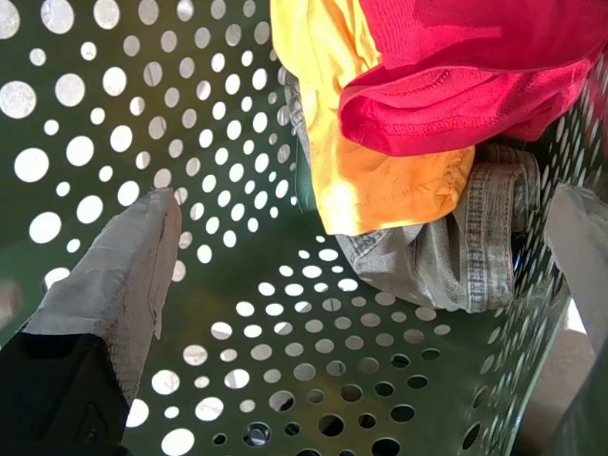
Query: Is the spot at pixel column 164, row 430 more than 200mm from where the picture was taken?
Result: yes
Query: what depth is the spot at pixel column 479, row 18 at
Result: 220mm
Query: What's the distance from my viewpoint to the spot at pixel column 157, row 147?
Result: 337mm
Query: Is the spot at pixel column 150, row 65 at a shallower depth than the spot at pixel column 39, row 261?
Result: no
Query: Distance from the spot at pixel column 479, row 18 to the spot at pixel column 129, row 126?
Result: 207mm
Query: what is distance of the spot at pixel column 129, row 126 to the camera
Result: 306mm
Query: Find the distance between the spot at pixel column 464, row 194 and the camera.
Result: 320mm
